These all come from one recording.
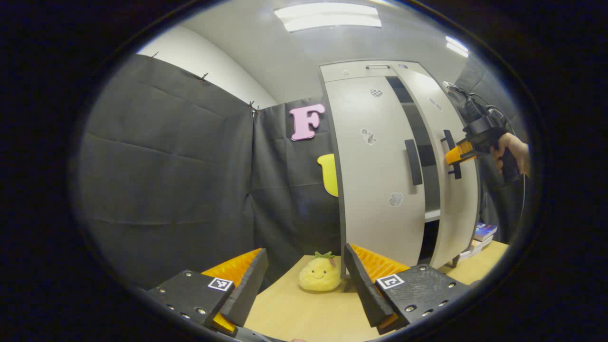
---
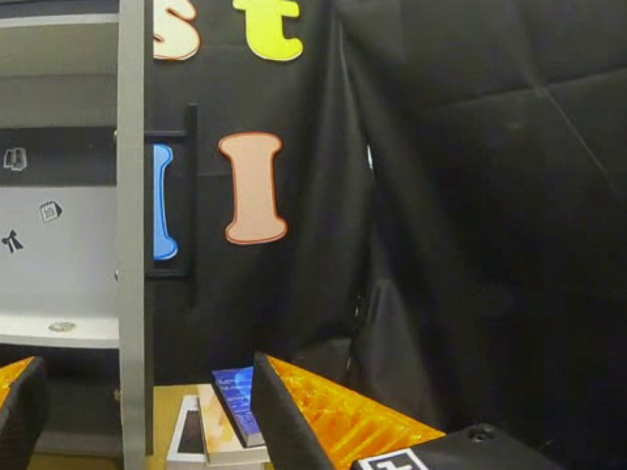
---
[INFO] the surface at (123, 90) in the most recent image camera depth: 19.9 cm
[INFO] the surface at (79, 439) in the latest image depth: 50.6 cm
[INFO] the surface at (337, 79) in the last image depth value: 113.4 cm
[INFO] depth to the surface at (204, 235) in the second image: 100.6 cm
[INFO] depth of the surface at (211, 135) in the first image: 83.8 cm
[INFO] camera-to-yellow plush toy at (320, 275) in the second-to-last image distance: 46.1 cm
